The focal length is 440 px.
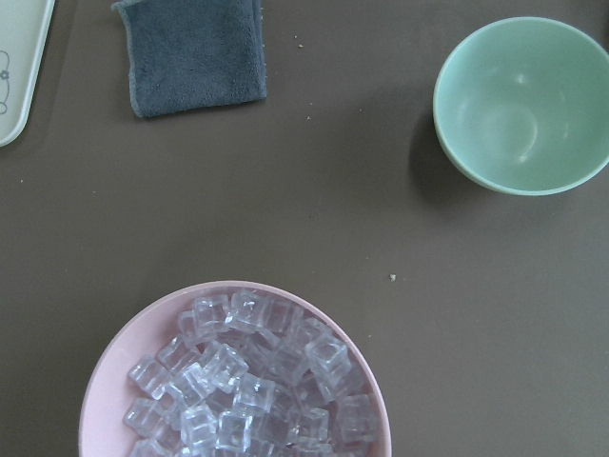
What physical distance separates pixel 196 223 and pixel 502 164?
0.27 m

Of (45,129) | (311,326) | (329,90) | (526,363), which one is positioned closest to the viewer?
(311,326)

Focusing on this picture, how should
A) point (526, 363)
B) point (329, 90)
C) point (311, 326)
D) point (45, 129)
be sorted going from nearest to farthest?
1. point (311, 326)
2. point (526, 363)
3. point (329, 90)
4. point (45, 129)

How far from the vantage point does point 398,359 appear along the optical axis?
36.3 cm

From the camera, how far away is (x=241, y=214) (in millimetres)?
390

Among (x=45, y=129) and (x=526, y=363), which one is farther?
(x=45, y=129)

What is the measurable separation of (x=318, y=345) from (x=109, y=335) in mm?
211

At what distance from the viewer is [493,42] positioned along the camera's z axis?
33.4 centimetres

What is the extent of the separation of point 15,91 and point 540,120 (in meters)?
0.48

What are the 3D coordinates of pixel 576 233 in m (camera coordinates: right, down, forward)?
(0.221, 0.005, 0.358)

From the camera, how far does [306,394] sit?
305 mm

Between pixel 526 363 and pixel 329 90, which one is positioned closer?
pixel 526 363

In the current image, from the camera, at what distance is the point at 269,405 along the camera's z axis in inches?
12.39

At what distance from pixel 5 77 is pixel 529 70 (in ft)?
1.57

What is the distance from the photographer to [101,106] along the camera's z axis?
41.5 centimetres

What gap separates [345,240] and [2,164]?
0.34 metres

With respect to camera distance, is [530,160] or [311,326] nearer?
[311,326]

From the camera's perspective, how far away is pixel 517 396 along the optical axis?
0.35 metres

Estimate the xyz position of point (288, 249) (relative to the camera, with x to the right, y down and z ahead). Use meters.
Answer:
(-0.015, 0.020, 0.382)

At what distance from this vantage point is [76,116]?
0.42 m

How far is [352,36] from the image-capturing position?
39.7 centimetres

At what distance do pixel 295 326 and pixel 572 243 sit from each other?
9.37 inches

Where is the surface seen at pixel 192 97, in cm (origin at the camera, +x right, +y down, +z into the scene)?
(-10.1, -11.5, 39.2)
